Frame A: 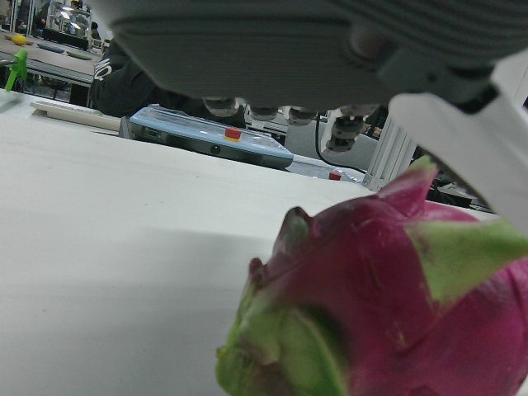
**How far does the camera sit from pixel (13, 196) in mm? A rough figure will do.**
Roughly 277 mm

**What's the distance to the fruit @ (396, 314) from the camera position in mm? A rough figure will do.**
Roughly 106 mm

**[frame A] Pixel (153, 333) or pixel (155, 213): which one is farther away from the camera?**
Pixel (155, 213)

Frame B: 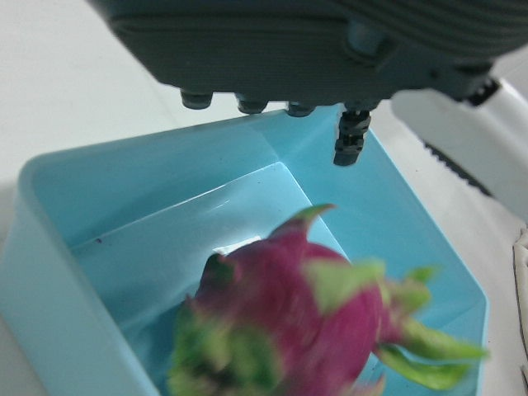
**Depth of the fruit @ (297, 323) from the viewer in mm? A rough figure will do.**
Roughly 161 mm

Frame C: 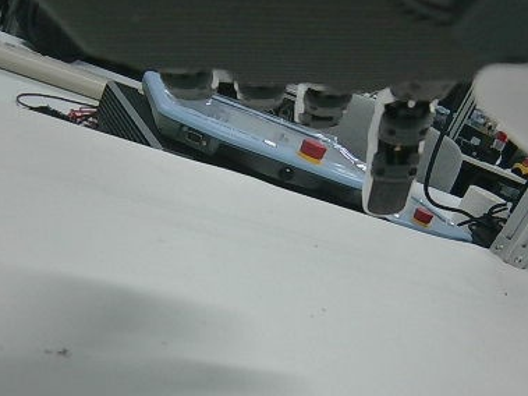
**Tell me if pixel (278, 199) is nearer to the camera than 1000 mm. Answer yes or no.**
Yes

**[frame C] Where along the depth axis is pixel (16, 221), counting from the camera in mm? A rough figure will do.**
Roughly 324 mm

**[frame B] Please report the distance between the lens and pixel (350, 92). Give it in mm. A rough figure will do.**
Roughly 97 mm

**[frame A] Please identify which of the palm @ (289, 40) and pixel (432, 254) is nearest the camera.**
The palm @ (289, 40)

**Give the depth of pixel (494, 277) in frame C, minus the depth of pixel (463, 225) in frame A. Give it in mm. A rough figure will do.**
522 mm

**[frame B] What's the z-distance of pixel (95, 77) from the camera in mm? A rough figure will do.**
Roughly 292 mm

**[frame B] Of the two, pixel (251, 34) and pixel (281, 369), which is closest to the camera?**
Pixel (251, 34)

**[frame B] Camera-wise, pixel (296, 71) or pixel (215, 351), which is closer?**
Pixel (296, 71)

